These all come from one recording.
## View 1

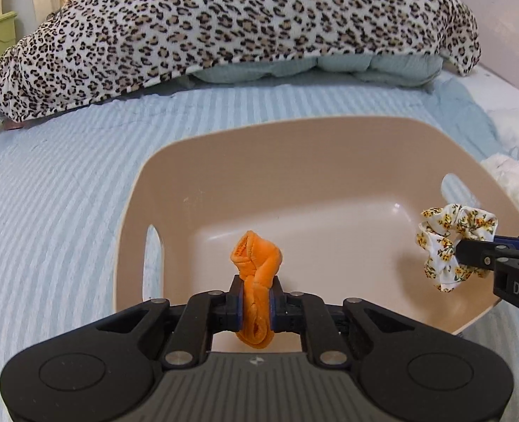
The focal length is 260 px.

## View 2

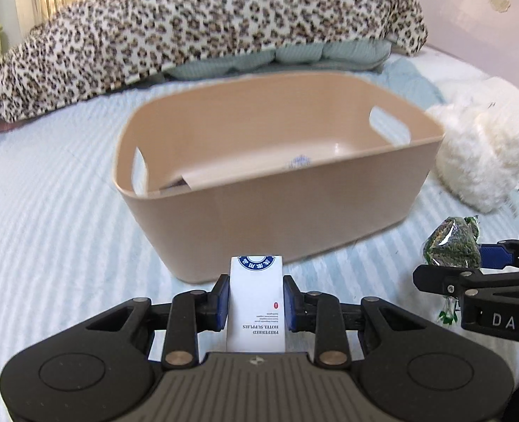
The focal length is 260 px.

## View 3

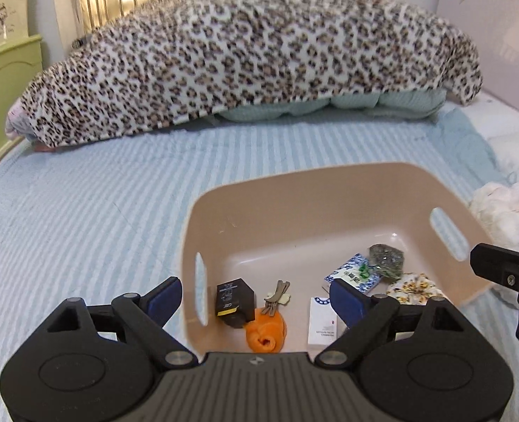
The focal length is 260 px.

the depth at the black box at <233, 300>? 10.5 inches
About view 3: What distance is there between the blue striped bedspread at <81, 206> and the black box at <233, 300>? 15.0 inches
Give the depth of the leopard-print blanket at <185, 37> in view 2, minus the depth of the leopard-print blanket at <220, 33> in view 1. 2.9 inches
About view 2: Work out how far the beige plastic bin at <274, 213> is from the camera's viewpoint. 7.0 inches
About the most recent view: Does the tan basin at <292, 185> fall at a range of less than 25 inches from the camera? yes
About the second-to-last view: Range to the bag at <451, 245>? 5.7 inches
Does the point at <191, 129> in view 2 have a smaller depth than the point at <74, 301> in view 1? no
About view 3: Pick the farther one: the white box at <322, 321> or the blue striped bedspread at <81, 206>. the blue striped bedspread
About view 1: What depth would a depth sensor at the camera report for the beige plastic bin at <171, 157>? 8.4 inches
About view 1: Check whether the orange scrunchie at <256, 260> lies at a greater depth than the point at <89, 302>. no
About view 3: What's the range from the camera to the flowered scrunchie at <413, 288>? 10.6 inches
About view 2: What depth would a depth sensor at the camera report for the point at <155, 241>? 7.2 inches
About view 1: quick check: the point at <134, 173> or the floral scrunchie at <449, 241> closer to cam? the floral scrunchie at <449, 241>
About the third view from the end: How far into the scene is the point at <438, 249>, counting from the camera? 6.4 inches
